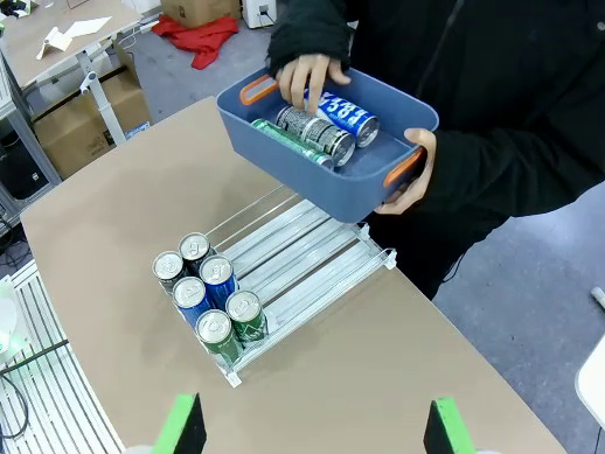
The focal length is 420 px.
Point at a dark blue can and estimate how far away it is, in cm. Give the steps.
Position in the image: (216, 272)
Edges: (206, 287), (234, 275)
Size in the image = sqrt((234 - 206)^2 + (287 - 275)^2) = 30 px
Real size: about 4.7 cm
Depth = focal length * real size / size in the image = 420 * 4.7 / 30 = 65.8 cm
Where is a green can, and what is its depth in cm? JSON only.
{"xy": [216, 332], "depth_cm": 59.1}
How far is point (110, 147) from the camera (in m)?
1.938
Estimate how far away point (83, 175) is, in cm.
91.4
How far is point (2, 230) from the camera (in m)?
1.742
